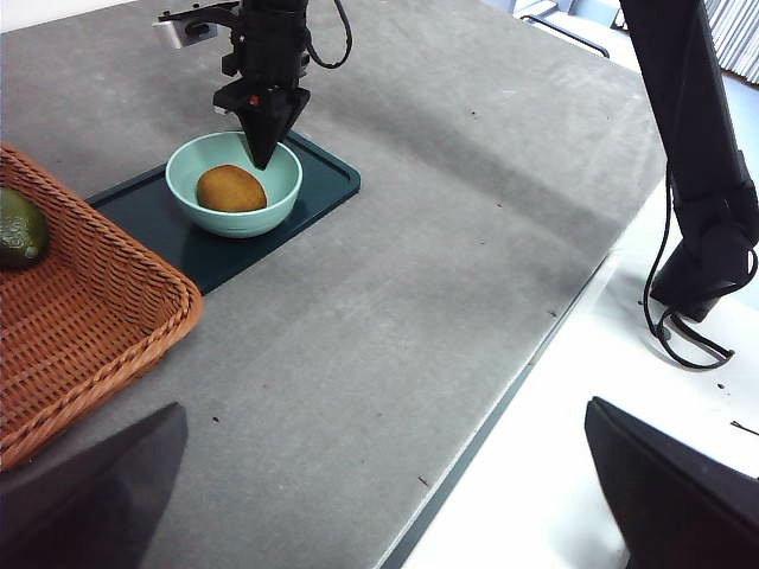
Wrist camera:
Which should a helper touch first if told to work through the objects from left to right in this photo, the orange-brown fruit or the green fruit located at (21, 229)? Answer: the green fruit
If the orange-brown fruit were pushed sideways until it fit snugly against the green fruit located at (21, 229), which way would it travel in the photo, left or right? Answer: left
Pushed sideways the short way to the frame's border, which border does the wicker basket located at (71, 321) hit, left or right? Answer: left
